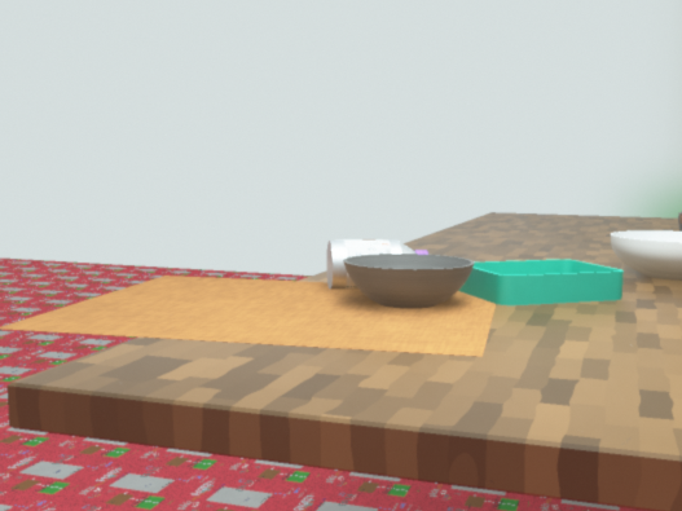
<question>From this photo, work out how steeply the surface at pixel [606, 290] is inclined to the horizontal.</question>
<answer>90 deg</answer>
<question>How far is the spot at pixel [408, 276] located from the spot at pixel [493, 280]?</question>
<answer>11 cm</answer>
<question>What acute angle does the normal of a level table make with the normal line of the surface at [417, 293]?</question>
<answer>51 deg</answer>
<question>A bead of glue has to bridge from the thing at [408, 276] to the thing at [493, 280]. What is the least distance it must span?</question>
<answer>2 cm</answer>
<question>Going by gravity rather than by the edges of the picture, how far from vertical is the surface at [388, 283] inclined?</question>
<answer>30 deg</answer>
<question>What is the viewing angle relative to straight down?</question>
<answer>83 deg</answer>
